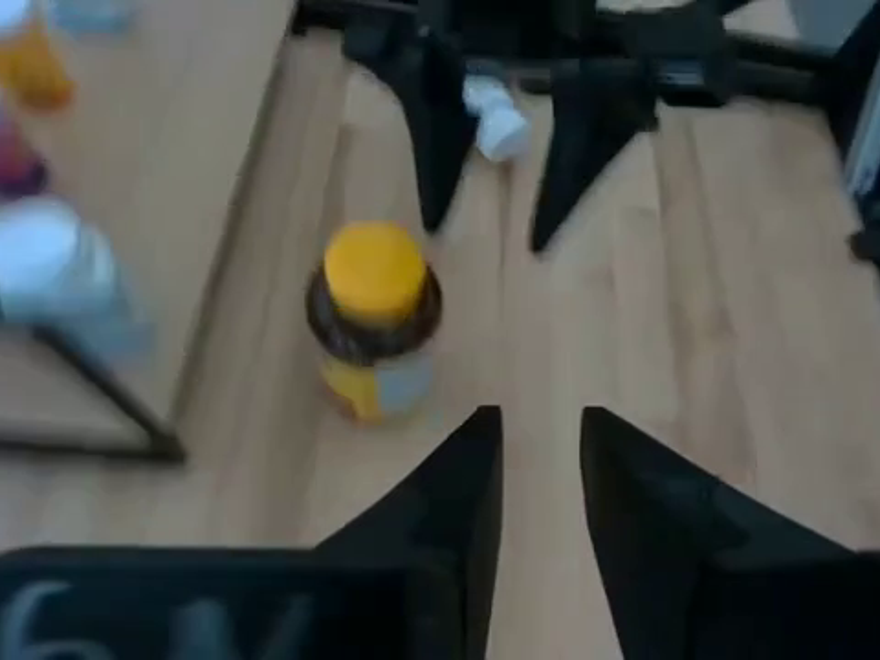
> In the camera image, which one lacks the other on its right side: the round bottle @ x=374, y=294 or the small white bottle @ x=44, y=253?
the round bottle
> Wiping the photo from its right edge toward its left edge, which gets reached sooner, the small white bottle @ x=44, y=253 or the round bottle @ x=374, y=294?
the round bottle
